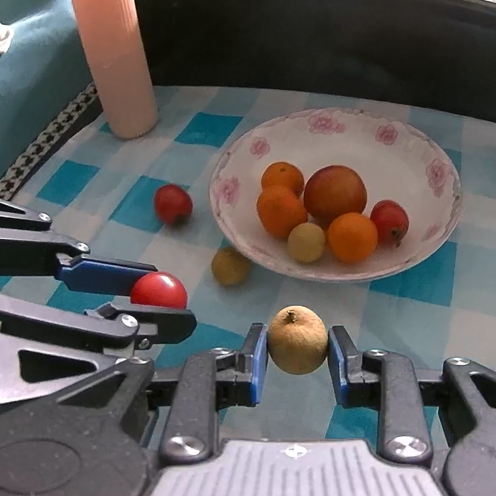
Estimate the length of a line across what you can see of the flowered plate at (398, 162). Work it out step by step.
Actual span ≈ 17.9 cm
Opposite edges: (209, 195), (462, 195)
Apparent span = 462 - 209 = 253 px
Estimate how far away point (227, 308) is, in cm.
24.3
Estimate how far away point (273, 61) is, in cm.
37.8
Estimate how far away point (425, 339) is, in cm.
21.8
